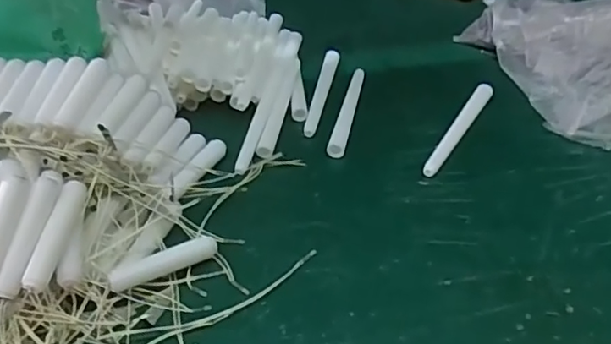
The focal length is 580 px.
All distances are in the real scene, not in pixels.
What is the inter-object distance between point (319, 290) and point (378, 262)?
0.180ft

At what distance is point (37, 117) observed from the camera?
51.4 cm

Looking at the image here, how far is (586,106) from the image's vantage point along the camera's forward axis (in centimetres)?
58.4

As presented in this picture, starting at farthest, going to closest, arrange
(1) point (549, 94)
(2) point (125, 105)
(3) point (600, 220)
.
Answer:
(1) point (549, 94) > (2) point (125, 105) > (3) point (600, 220)

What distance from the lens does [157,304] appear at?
45.7cm

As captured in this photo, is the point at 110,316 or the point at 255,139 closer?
the point at 110,316

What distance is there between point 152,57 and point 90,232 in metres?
0.248

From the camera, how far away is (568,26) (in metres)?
0.648

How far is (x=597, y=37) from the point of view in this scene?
2.121ft

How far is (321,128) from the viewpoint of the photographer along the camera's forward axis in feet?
2.022

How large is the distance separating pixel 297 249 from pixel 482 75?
0.327 metres

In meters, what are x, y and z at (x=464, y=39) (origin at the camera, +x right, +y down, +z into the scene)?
(0.203, -0.170, 0.742)

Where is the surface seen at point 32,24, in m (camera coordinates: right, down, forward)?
(-0.290, -0.156, 0.617)

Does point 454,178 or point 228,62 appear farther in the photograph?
point 228,62

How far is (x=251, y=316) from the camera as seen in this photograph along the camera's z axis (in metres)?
0.445

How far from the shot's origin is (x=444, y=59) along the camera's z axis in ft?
2.310

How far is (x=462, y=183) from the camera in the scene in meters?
0.546

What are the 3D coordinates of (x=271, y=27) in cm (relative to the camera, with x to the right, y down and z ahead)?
(-4.3, -18.3, 73.7)

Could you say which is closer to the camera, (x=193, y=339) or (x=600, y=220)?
(x=193, y=339)

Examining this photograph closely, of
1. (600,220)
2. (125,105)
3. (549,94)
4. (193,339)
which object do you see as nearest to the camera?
(193,339)

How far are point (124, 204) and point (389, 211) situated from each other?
0.234 m

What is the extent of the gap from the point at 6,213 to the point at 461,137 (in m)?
0.416

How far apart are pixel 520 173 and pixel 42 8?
51.9 cm
